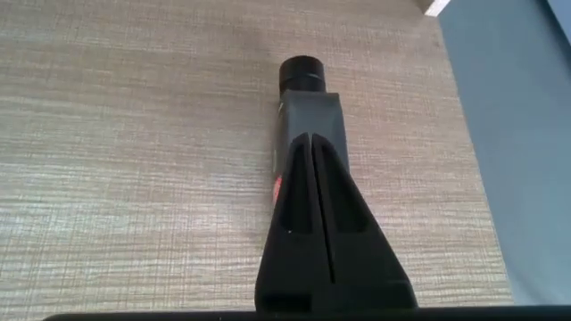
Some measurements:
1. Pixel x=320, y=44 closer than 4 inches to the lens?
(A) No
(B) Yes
(A) No
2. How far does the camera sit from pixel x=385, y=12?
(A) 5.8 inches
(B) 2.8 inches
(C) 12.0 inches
(C) 12.0 inches
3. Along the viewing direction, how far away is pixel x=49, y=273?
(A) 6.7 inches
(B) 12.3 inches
(A) 6.7 inches
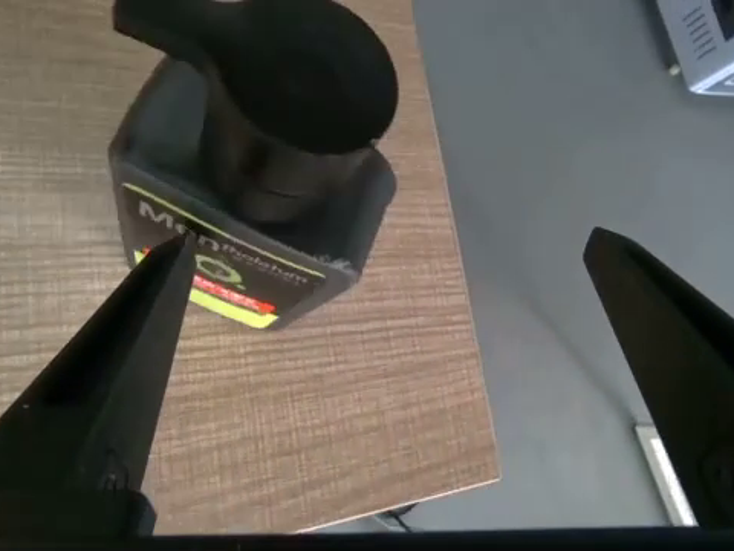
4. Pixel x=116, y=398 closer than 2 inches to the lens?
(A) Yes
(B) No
(B) No
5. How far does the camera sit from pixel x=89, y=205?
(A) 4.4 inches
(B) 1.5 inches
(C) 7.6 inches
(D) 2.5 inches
(C) 7.6 inches
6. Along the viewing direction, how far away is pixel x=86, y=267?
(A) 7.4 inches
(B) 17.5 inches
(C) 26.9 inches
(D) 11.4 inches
(A) 7.4 inches
